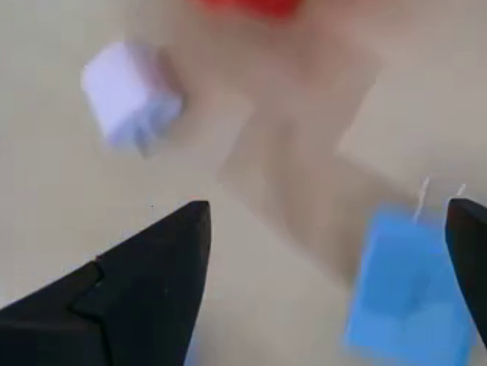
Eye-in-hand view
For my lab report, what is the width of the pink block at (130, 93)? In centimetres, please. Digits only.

4

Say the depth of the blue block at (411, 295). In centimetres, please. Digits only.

17

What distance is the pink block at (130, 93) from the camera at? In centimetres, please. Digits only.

24

